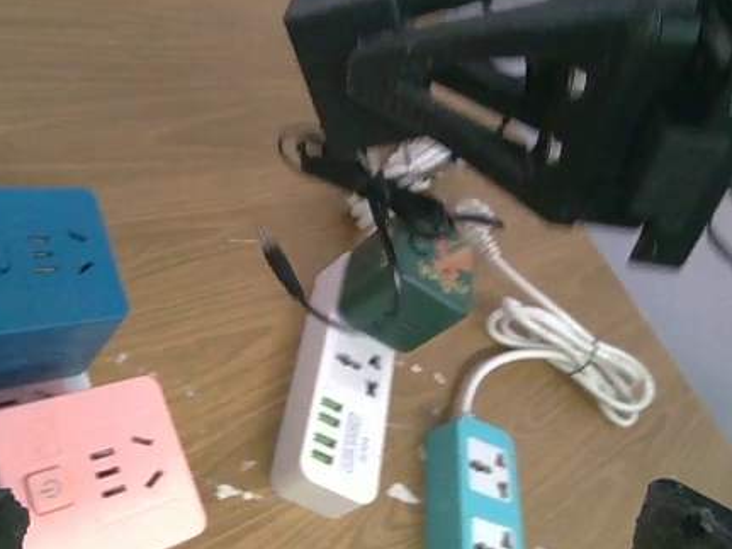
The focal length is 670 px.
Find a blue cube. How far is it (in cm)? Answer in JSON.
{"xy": [22, 298], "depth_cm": 23.0}
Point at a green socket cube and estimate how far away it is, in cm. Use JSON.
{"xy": [437, 264], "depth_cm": 37.2}
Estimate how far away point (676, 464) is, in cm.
58.6
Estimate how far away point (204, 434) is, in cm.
34.4
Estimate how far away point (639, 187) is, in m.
0.173
